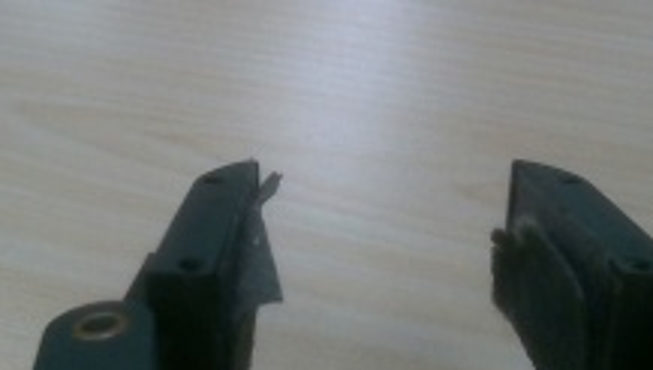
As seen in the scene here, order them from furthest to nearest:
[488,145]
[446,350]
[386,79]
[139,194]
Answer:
[386,79] > [488,145] > [139,194] > [446,350]

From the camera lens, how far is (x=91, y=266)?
165 millimetres

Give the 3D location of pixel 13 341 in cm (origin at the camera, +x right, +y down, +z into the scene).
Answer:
(-7.1, 3.5, 14.7)

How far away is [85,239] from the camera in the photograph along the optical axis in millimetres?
172

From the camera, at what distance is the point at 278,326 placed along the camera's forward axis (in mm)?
155

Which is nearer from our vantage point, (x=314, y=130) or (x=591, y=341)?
(x=591, y=341)

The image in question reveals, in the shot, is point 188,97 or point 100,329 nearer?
point 100,329

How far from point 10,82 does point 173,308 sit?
0.183m

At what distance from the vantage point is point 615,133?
22.5 cm

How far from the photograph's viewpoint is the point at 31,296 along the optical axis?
0.514 feet

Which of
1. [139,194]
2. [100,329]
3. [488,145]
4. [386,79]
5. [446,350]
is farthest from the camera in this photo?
[386,79]

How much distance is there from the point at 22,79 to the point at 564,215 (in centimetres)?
20.0

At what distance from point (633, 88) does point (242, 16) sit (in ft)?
0.520

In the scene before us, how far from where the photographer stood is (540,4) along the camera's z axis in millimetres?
302

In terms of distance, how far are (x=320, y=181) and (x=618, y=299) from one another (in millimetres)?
129

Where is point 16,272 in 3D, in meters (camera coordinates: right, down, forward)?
(-0.077, 0.022, 0.161)

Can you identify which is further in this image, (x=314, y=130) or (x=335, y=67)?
(x=335, y=67)

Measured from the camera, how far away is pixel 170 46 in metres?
0.250

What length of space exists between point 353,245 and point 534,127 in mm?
87

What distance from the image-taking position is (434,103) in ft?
0.761

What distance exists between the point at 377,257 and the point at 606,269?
0.103 meters

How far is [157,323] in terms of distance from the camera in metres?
0.072

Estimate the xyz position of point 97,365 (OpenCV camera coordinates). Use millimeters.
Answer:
(-22, 17, 62)
